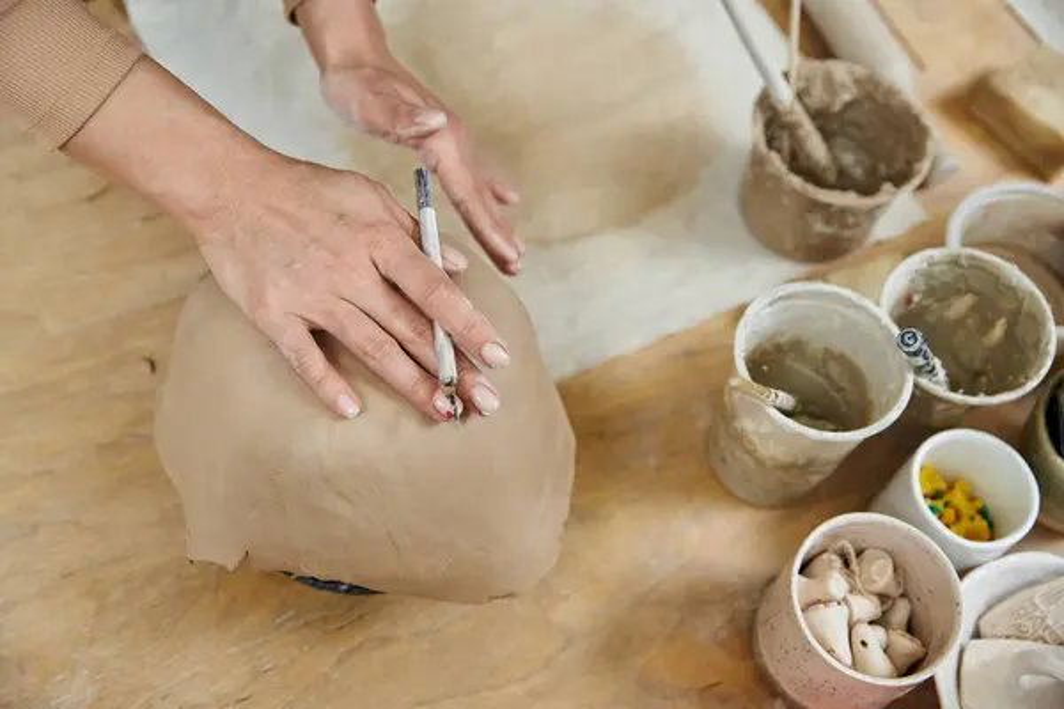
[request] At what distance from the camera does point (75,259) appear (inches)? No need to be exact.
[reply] Maybe 37 in.
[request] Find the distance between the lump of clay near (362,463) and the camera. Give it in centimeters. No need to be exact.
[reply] The depth is 72 cm.
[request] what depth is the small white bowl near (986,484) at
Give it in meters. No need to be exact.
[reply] The small white bowl near (986,484) sits about 0.83 m away.
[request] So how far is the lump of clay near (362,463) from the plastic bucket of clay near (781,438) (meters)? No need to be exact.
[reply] It comes to 0.22 m.
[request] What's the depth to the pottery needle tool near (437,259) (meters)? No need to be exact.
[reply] The pottery needle tool near (437,259) sits about 0.74 m away.
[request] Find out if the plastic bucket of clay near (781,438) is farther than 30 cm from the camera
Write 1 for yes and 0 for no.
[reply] 1
